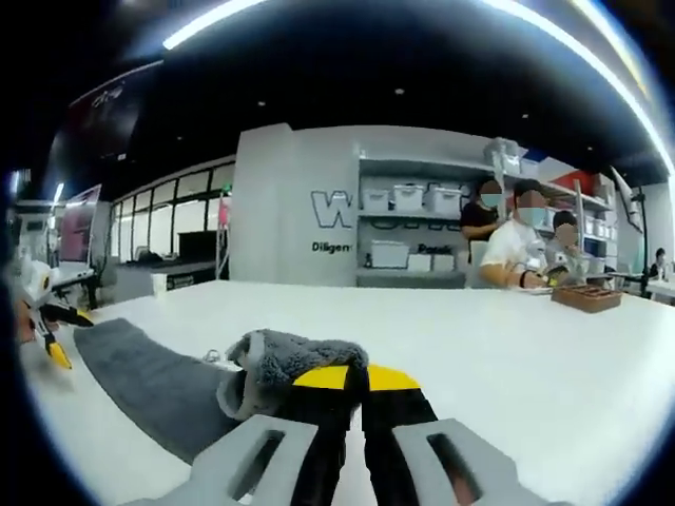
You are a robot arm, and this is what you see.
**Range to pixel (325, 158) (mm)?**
Roughly 2682 millimeters from the viewpoint.

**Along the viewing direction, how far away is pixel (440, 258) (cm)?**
The depth is 223.3 centimeters.

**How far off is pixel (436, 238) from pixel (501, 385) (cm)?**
Somewhere around 256.6 centimeters.

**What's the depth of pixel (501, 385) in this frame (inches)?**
Close to 9.1 inches.

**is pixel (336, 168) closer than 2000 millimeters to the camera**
no

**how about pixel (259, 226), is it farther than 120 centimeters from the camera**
yes

